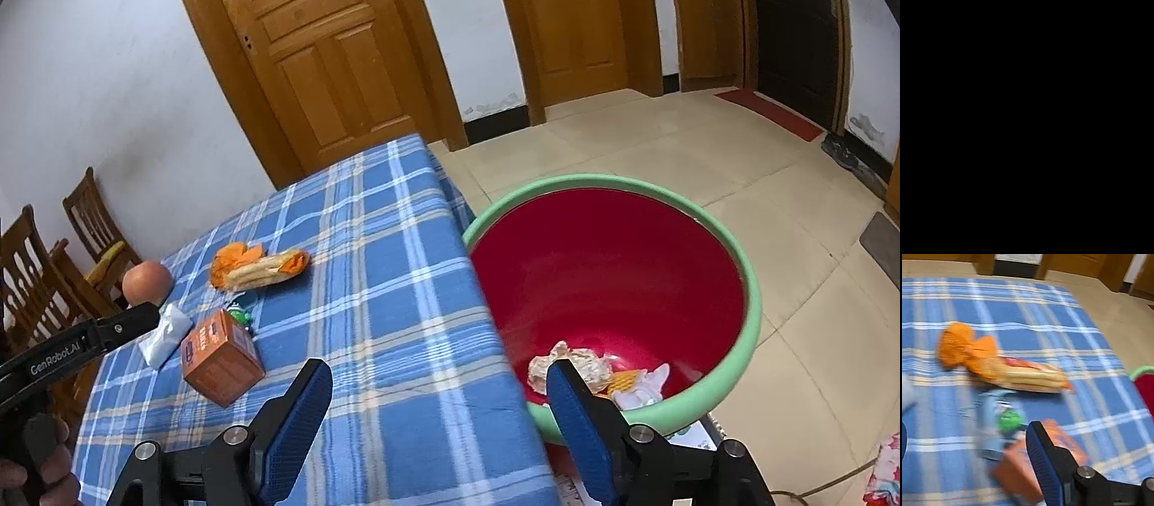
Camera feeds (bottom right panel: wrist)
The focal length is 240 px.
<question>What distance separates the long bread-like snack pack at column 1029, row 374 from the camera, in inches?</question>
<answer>Its depth is about 8.7 inches.</answer>
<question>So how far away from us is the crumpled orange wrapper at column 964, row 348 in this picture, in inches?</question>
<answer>I'd say 9.3 inches.</answer>
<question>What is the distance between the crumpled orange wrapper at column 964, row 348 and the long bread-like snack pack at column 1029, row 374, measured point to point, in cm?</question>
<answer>That's roughly 7.2 centimetres.</answer>
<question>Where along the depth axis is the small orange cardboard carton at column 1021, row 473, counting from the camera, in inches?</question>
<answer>Approximately 5.9 inches.</answer>
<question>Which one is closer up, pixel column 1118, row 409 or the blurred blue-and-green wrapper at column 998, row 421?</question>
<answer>The blurred blue-and-green wrapper at column 998, row 421.</answer>
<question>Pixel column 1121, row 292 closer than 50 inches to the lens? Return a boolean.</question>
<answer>false</answer>
